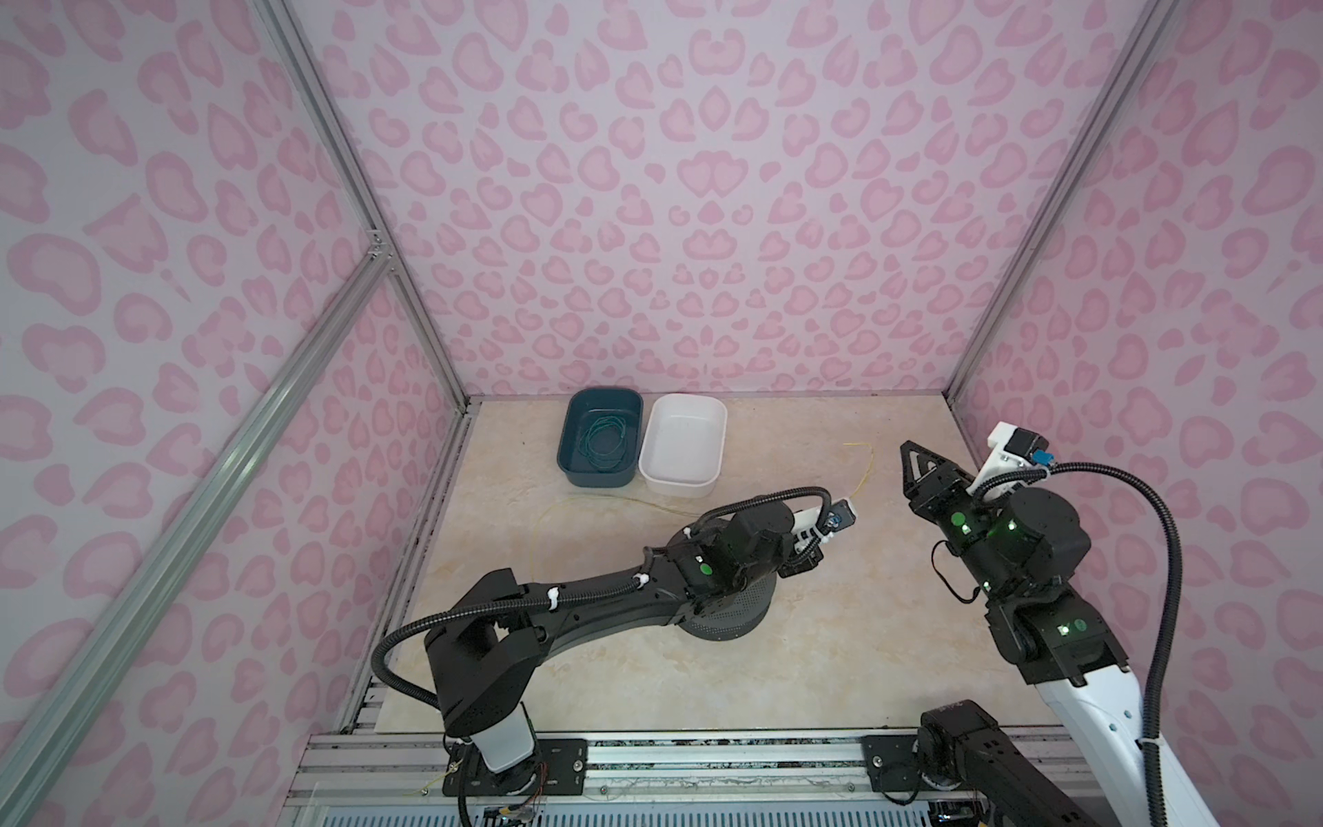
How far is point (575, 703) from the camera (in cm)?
81.0
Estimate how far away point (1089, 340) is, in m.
0.880
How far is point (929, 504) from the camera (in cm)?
58.3
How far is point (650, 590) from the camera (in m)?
0.534
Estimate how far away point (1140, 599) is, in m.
0.784
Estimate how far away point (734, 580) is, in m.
0.599
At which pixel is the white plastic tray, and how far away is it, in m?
(683, 442), 1.160 m
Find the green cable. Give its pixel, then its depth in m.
(606, 462), 1.093 m
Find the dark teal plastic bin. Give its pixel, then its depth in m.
(601, 443), 1.163 m
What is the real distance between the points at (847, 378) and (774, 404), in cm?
18.9
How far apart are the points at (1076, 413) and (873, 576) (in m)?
0.453
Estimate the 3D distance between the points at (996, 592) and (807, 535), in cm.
20.2
